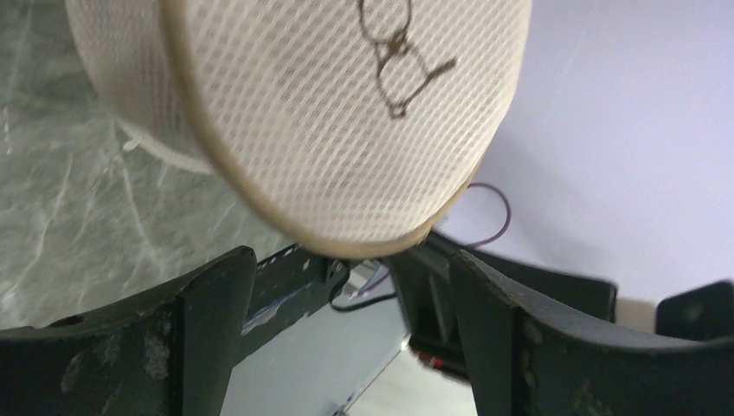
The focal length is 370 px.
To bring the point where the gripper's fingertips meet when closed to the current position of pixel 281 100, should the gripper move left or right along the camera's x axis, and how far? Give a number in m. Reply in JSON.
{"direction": "left", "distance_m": 0.019}

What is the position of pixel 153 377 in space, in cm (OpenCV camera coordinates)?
(-4.5, 3.6, 7.9)

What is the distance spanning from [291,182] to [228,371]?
65 mm

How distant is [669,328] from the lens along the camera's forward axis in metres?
0.179

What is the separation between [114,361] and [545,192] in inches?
26.10

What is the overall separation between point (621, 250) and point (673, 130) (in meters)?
0.191

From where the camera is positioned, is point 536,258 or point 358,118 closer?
point 358,118

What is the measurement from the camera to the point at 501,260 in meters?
0.196

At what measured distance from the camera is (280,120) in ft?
0.366

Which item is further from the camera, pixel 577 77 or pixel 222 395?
pixel 577 77

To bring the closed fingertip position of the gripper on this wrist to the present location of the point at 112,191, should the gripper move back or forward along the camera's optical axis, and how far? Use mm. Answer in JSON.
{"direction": "forward", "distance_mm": 59}

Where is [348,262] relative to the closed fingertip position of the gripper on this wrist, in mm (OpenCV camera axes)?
(-16, 47, 317)

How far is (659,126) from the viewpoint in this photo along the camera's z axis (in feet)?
1.661

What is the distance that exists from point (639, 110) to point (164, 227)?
59.8cm

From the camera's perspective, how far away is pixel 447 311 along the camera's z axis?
0.201 m

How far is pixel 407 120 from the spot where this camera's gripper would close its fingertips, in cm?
5.8

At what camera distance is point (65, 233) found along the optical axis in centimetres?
19.8

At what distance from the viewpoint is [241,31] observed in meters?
0.096

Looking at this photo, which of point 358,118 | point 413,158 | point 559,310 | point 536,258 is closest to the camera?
point 559,310

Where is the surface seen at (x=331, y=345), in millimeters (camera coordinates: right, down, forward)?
(-53, 206, 569)

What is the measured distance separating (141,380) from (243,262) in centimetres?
6.2

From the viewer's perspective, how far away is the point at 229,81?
0.324ft

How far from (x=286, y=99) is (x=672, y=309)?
0.674 ft

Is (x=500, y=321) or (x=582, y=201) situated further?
(x=582, y=201)

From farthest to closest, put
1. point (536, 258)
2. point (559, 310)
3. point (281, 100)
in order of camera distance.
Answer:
point (536, 258) → point (281, 100) → point (559, 310)

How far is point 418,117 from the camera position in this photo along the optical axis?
153mm

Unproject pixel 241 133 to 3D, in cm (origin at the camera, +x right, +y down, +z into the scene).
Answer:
(-3.5, -2.2, 10.5)
